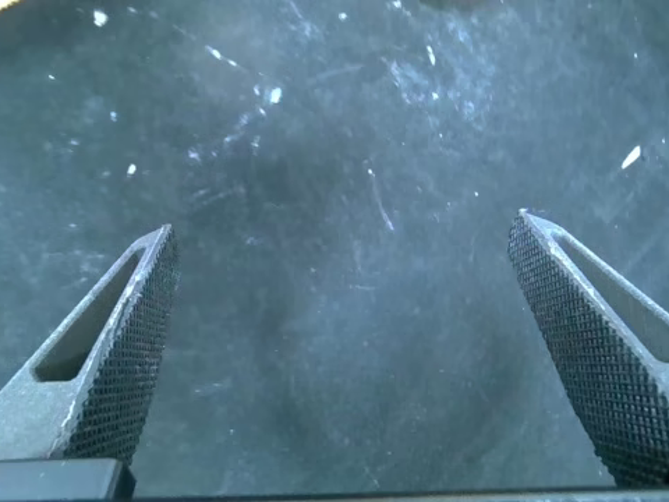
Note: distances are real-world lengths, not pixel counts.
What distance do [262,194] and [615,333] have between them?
16.1cm

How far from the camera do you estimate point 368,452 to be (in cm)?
20.9

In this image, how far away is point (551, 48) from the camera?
0.958ft

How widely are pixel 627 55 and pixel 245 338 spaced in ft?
1.033

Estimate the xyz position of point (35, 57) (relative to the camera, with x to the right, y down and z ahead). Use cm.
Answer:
(-13.6, -8.8, 19.4)

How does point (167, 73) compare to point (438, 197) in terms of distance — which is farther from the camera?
point (438, 197)

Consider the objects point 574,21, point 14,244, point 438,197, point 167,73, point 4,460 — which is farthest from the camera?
point 574,21

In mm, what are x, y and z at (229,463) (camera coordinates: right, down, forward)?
(-45, 92, 191)

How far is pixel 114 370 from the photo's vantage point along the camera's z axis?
0.084 meters

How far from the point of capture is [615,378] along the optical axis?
88 mm

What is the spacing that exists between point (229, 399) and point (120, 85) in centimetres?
15.2

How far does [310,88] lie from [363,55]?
3.9cm

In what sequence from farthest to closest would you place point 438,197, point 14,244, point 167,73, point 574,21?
point 574,21
point 438,197
point 167,73
point 14,244

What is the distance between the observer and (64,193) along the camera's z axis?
7.39 inches

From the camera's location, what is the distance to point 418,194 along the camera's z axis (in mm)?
242

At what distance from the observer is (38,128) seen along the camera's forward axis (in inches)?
7.45

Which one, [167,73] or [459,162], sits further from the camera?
[459,162]

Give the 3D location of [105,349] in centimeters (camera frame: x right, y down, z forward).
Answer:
(-4.3, 1.9, 8.2)

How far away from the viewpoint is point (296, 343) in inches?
8.19

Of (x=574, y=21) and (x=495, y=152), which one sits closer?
(x=495, y=152)

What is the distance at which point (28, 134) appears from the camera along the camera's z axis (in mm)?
188

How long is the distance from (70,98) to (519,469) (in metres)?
0.280

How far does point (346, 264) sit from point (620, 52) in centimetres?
25.1
